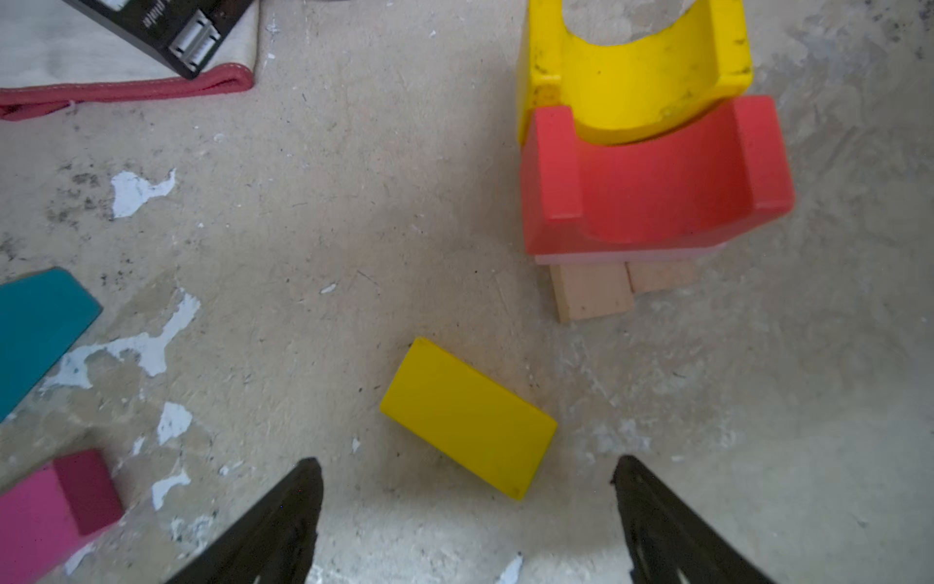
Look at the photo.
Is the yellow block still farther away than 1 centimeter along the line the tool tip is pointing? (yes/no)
yes
